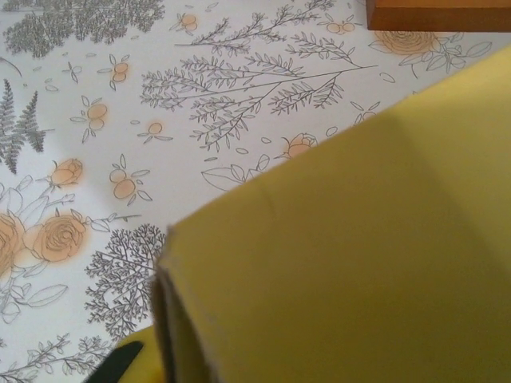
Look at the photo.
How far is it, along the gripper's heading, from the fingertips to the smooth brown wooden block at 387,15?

In the pointing direction, the distance still to close between the jaws and the smooth brown wooden block at 387,15 is 0.165m.

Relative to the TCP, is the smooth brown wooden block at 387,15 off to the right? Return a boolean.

true

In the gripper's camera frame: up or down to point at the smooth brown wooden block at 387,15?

For the jaws to point directly at the smooth brown wooden block at 387,15, the camera frame direction is up.

